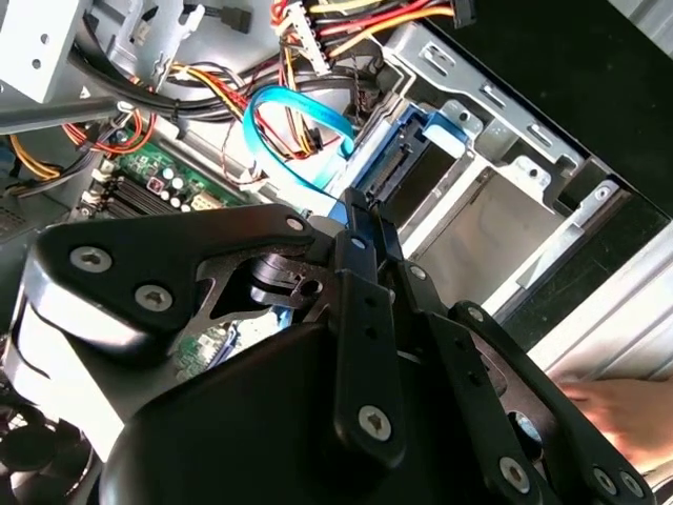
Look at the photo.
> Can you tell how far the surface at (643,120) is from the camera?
13.7 centimetres
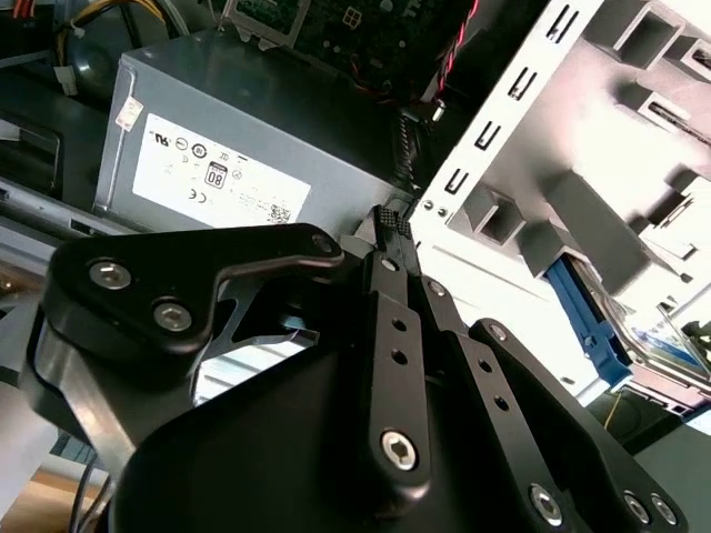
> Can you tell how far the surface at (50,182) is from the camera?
21.1 centimetres
